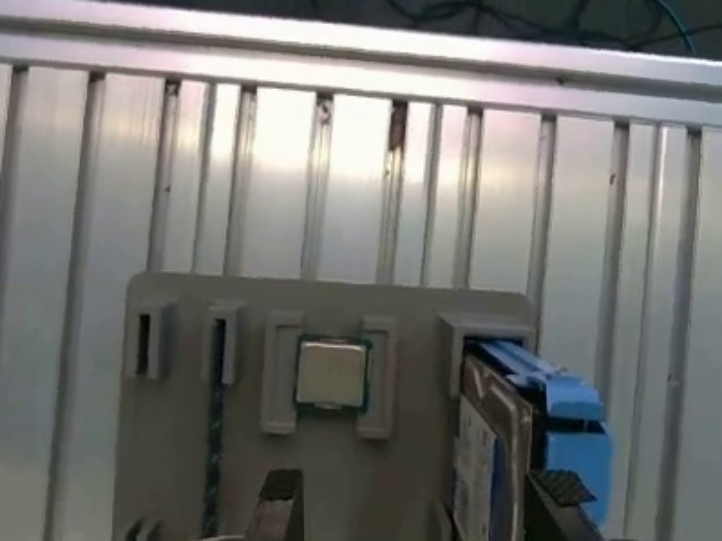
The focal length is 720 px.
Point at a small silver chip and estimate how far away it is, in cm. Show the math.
Pixel: (330, 370)
Endpoints: (331, 339), (331, 409)
Size in the image = 409 - 339 = 70 px
Physical size ≈ 3.5 cm
Distance from the camera = focal length · physical size / size in the image = 720 · 3.5 / 70 = 36.0 cm
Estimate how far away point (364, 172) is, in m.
0.377
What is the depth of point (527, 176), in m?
0.380
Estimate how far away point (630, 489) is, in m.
0.378
